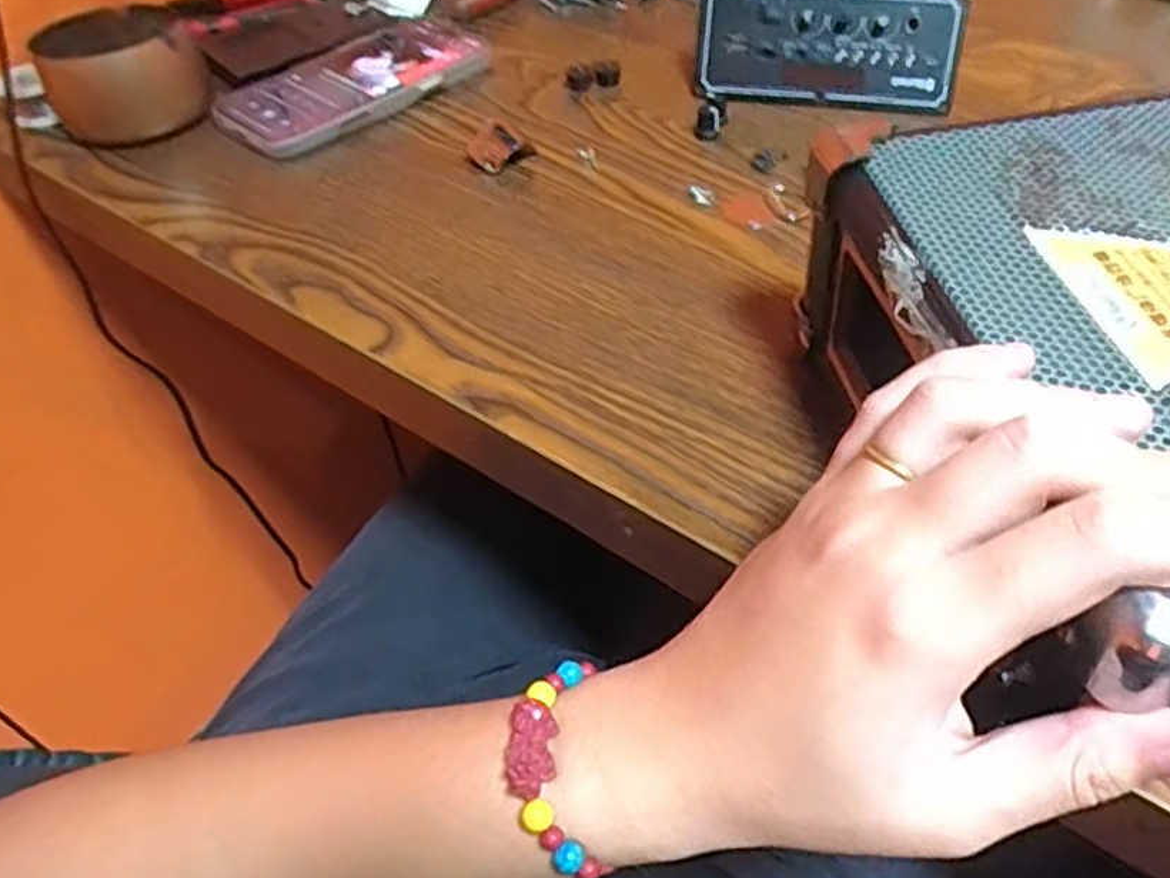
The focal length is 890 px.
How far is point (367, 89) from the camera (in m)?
0.523
